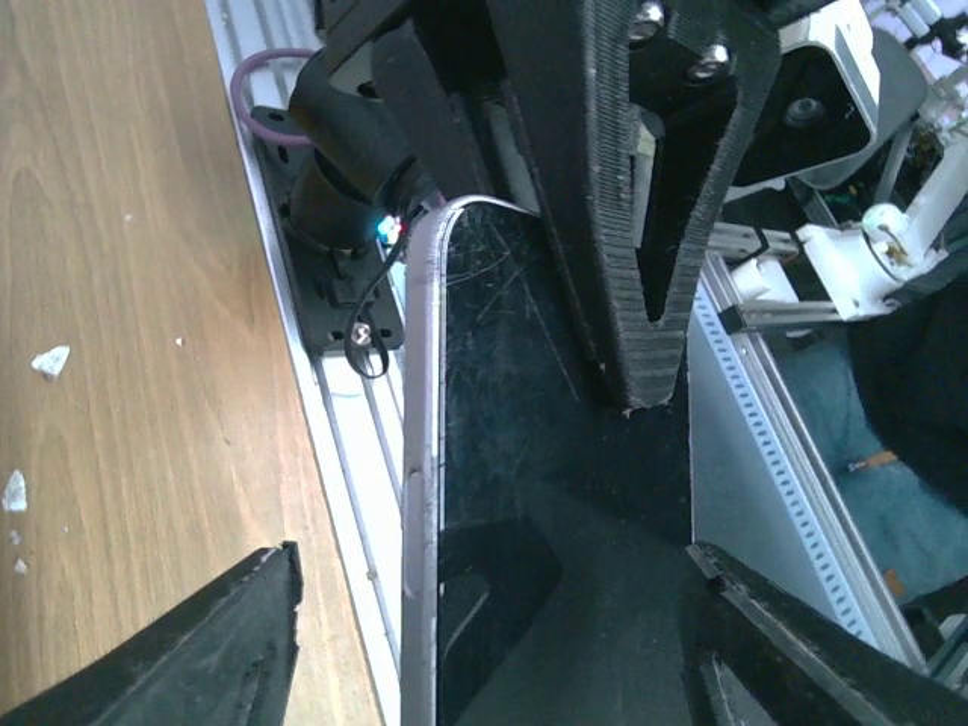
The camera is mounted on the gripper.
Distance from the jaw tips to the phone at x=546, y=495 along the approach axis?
5 millimeters
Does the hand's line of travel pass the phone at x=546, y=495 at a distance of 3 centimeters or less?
Yep
